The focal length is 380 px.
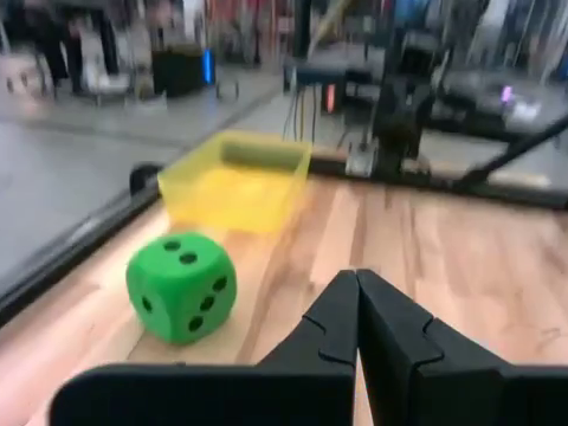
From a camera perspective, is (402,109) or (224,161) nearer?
(402,109)

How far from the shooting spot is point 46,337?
383 mm

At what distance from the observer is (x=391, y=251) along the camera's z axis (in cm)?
53.2

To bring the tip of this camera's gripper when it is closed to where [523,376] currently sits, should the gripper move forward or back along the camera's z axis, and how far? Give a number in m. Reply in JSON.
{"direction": "back", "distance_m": 0.075}

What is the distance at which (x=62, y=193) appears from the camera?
2630 millimetres

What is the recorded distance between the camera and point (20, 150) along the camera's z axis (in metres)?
3.219

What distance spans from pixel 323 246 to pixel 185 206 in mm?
204

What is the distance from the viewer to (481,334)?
0.396 m

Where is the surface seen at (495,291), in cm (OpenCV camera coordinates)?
(26.7, 10.0, 45.9)

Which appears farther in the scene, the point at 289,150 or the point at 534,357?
the point at 289,150

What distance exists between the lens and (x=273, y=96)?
16.515ft

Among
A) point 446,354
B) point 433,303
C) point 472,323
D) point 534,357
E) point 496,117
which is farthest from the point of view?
point 496,117

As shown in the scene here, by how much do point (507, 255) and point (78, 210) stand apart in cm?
248.9

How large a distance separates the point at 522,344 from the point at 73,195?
109.11 inches

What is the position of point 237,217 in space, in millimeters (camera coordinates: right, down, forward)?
(-64, 6, 550)

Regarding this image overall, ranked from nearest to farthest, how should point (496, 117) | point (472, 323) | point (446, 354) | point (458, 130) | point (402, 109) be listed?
point (446, 354), point (472, 323), point (402, 109), point (458, 130), point (496, 117)

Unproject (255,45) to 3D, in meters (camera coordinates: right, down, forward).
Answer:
(-0.367, -2.183, 5.061)

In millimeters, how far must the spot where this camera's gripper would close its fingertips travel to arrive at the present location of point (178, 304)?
270

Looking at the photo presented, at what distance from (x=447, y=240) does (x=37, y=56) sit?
17.151 ft

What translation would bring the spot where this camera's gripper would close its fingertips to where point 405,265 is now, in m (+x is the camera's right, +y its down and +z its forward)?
(0.143, 0.051, 0.396)

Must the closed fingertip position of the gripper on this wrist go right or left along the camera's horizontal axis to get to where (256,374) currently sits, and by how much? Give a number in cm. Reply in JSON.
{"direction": "left", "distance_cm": 2.3}

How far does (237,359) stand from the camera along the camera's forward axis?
1.199 feet

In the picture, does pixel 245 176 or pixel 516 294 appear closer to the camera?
pixel 516 294

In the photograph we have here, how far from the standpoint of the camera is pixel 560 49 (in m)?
3.290

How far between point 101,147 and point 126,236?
3.180 meters

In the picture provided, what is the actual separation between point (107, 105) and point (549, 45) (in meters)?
4.609

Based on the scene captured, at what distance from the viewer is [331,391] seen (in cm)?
3.4
